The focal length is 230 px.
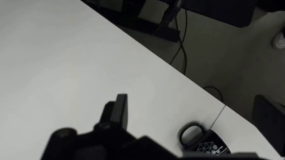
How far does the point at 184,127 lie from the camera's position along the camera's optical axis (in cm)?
64.1

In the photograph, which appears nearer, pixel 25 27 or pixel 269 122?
pixel 269 122

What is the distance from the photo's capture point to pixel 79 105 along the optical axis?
612 millimetres

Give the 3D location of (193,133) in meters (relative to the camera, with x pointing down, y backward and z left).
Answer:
(0.149, -0.646, -0.143)

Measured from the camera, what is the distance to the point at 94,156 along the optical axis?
0.12m

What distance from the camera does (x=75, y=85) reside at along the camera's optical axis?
1.998ft

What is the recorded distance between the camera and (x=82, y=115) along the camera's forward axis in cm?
61.3

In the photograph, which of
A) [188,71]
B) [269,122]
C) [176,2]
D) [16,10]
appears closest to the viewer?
[269,122]

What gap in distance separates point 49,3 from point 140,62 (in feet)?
0.92

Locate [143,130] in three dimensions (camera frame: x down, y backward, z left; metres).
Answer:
(0.137, -0.631, -0.004)

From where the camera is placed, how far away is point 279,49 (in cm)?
147.1

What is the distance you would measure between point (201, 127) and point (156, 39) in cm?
79.4

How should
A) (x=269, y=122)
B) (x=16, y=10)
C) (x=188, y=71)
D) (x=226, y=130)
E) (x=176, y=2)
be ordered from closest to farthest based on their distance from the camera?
1. (x=269, y=122)
2. (x=176, y=2)
3. (x=16, y=10)
4. (x=226, y=130)
5. (x=188, y=71)

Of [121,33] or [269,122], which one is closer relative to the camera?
[269,122]

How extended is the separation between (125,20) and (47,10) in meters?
0.60

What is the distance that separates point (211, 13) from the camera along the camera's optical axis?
54.8cm

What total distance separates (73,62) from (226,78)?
108.2cm

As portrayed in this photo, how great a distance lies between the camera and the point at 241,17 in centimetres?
55.4

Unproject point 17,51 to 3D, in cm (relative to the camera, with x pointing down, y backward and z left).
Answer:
(-7.3, -59.2, 31.7)

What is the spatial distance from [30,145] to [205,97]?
0.48 m

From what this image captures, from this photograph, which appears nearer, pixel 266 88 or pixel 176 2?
pixel 176 2

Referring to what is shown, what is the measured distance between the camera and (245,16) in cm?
55.5

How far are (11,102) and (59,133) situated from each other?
57.0cm
